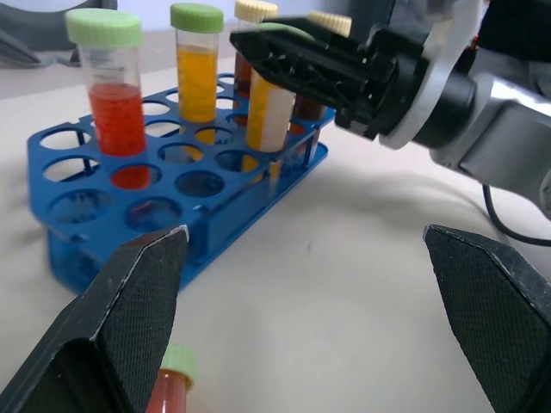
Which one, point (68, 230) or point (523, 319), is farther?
point (68, 230)

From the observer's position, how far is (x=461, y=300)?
0.08 meters

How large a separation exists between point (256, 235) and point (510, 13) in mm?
209

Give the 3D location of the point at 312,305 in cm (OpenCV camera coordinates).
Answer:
(2.1, 5.4, 19.0)

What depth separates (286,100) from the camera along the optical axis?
0.22 metres

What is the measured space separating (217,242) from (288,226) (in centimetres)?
5.6

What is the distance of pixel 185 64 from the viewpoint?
23.4 centimetres

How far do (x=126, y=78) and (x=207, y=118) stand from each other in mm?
77

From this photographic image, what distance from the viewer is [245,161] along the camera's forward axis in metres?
0.23

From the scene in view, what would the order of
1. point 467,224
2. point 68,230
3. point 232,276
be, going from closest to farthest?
1. point 68,230
2. point 232,276
3. point 467,224

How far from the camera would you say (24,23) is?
1.466ft

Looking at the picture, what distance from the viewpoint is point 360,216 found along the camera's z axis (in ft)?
0.85

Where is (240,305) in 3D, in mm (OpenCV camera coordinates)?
(-19, 53, 185)

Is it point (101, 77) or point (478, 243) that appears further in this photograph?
point (101, 77)

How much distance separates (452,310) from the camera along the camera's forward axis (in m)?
0.09

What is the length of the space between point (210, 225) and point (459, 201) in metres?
0.22

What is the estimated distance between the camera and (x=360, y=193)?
11.26 inches

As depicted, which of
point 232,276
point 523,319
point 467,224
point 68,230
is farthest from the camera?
point 467,224

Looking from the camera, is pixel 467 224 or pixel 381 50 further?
pixel 467 224

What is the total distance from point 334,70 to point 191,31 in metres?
0.10

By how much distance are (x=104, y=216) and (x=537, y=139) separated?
0.24m

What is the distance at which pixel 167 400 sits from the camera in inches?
4.96

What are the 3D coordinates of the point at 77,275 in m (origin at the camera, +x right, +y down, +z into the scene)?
(-0.104, 0.036, 0.177)
